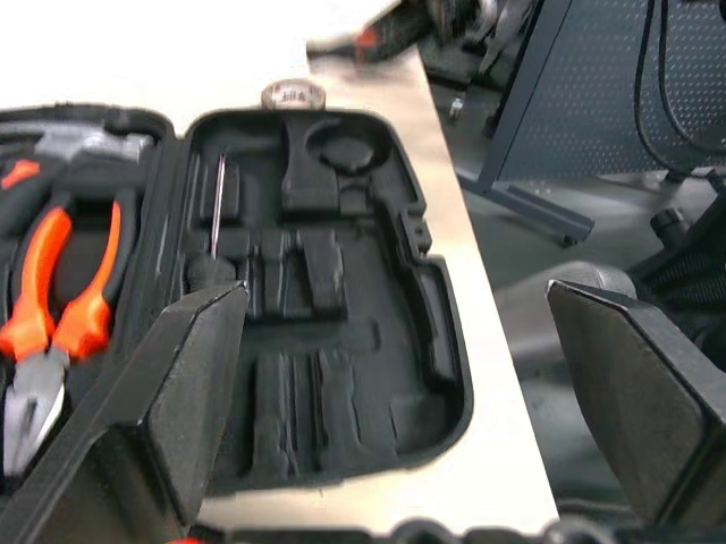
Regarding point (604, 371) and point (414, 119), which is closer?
point (604, 371)

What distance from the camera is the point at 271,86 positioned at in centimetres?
35.4

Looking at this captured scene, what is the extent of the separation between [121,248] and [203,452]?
181 mm

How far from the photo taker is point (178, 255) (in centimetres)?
23.1

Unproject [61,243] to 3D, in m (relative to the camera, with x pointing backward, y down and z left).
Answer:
(-0.233, -0.016, 0.156)

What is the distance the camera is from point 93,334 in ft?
0.65

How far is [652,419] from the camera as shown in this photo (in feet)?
0.22

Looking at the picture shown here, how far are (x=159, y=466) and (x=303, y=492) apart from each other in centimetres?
14.2

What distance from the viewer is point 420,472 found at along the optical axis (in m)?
0.20

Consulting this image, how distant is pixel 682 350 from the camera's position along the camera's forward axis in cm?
6.8

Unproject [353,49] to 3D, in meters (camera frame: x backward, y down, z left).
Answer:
(-0.399, -0.201, 0.007)

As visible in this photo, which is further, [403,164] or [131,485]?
[403,164]

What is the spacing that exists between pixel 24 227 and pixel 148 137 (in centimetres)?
9.5

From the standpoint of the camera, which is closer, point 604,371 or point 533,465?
point 604,371

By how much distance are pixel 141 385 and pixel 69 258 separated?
206 millimetres

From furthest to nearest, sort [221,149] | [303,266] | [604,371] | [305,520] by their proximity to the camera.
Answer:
1. [221,149]
2. [303,266]
3. [305,520]
4. [604,371]

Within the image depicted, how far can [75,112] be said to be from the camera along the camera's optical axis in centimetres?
29.0

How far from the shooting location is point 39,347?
192 mm

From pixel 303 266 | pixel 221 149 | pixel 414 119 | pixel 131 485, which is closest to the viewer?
pixel 131 485

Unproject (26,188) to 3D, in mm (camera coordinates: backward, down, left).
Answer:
(-244, -47, 183)

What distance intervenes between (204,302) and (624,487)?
0.259ft

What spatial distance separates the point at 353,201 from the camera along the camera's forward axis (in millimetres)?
280

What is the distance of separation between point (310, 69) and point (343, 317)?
0.25 metres
